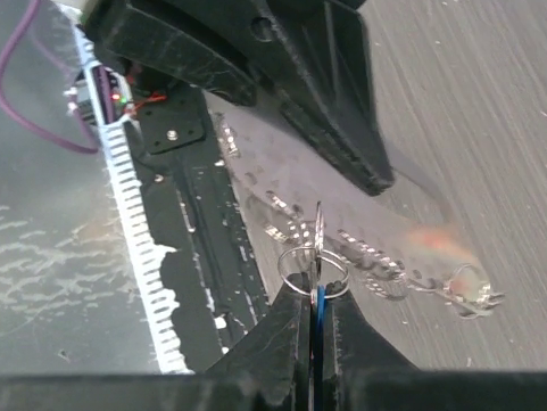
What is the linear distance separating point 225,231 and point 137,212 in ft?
0.34

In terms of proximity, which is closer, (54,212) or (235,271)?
(235,271)

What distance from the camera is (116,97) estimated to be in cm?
61.2

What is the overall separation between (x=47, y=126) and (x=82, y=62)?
9.0 cm

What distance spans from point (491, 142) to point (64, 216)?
1.610ft

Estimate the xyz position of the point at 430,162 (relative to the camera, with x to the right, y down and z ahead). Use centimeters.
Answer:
(17.9, -4.9, 54.5)

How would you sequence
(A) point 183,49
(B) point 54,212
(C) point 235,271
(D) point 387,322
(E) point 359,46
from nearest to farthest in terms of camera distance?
(A) point 183,49 < (E) point 359,46 < (D) point 387,322 < (C) point 235,271 < (B) point 54,212

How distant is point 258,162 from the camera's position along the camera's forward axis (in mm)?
157

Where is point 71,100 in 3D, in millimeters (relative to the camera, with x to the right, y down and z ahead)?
(-237, -123, 618)

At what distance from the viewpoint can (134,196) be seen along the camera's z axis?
0.57 metres

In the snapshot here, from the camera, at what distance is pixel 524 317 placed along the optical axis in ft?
1.59

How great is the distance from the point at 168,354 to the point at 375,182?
395 millimetres

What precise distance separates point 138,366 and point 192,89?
1.034ft

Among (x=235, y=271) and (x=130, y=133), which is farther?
(x=130, y=133)

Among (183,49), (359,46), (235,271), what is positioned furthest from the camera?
(235,271)

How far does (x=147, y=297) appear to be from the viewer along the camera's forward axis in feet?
1.78

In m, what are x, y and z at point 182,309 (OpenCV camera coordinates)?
(-0.095, 0.111, 0.534)

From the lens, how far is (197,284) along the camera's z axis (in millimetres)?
539

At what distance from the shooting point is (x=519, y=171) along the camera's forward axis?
52.8 cm

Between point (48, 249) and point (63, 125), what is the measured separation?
0.15 meters

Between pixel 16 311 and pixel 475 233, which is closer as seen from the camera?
pixel 475 233

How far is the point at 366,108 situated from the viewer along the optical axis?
210 millimetres

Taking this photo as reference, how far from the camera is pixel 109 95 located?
615mm
